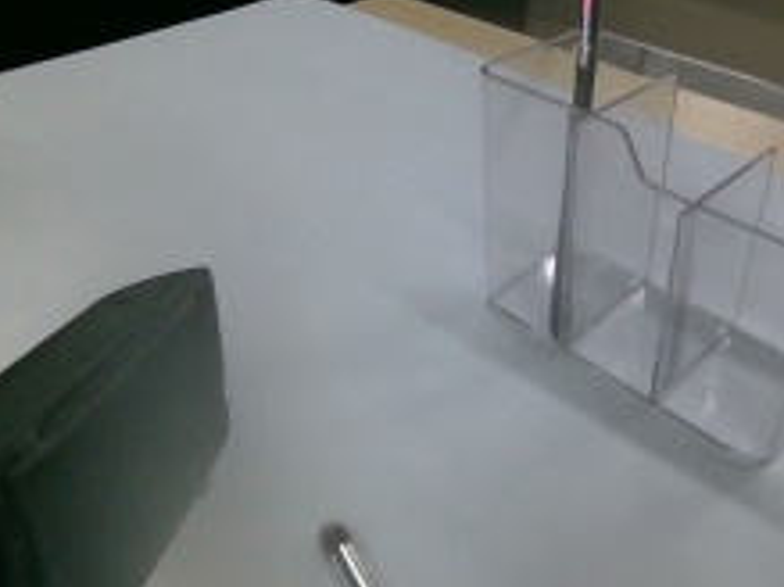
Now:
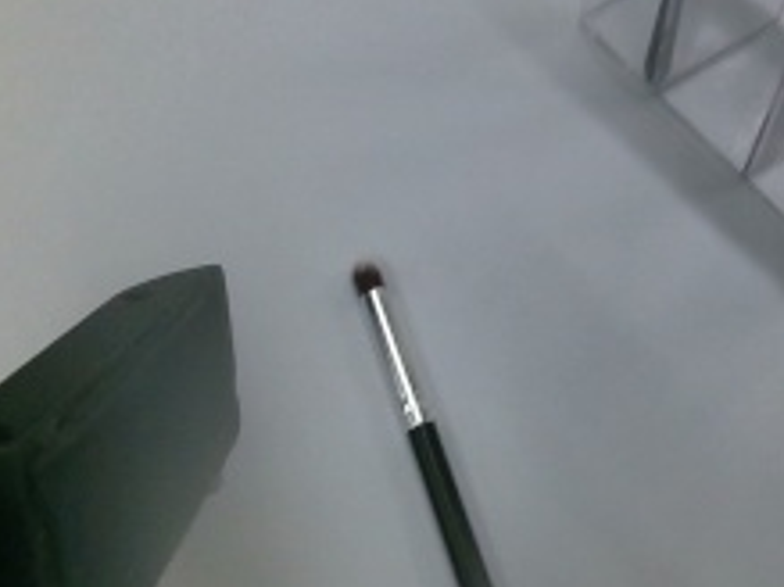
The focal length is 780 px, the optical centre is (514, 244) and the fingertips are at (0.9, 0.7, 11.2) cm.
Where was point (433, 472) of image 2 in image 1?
out of view
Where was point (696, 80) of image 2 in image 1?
[594, 332]
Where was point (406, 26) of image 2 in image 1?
[336, 322]
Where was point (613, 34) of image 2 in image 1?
[517, 307]
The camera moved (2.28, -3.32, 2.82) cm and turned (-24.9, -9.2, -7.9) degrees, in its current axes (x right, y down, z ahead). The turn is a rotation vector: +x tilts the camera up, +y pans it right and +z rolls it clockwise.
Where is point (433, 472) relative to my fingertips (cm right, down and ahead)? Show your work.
Match in image 1: out of view, so can't triangulate
Depth ≈ 18.7 cm
Right of the camera = (x - centre x) * depth / focal length = (433 - 514) * 18.7 / 780 = -1.9 cm
Down from the camera = (y - centre y) * depth / focal length = (472 - 244) * 18.7 / 780 = 5.5 cm
From the fingertips = (right, down, depth) - fingertips = (-1.9, 5.5, 18.7) - (0.9, 0.7, 11.2) = (-2.8, 4.8, 7.5) cm
If I closed now, would that point be between the fingertips? no
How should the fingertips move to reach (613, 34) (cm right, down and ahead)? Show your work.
Match in image 1: (517, 307)
Lens distortion: small
With the camera's turn undone = (517, 307) rotated by (24.9, 9.2, 7.9) degrees = (665, -36)
Disparity in y = -36 - 34 = -70 px
Pixels from centre = -36 - 244 = -280 px
Depth = (focal length * move down - pixels from centre * move ahead) / disparity = (780 * (-3.32) - (-280) * 2.82) / (-70) = (-2589.6 - (-789.6)) / (-70) = -1800 / (-70) = 25.7 cm
Right of the camera = (x - centre x) * depth / focal length = (613 - 514) * 25.7 / 780 = 3.3 cm
Down from the camera = (y - centre y) * depth / focal length = (34 - 244) * 25.7 / 780 = -6.9 cm
From the fingertips = (right, down, depth) - fingertips = (3.3, -6.9, 25.7) - (0.9, 0.7, 11.2) = (2.4, -7.6, 14.5) cm
If I closed now, would that point be between the fingertips? no
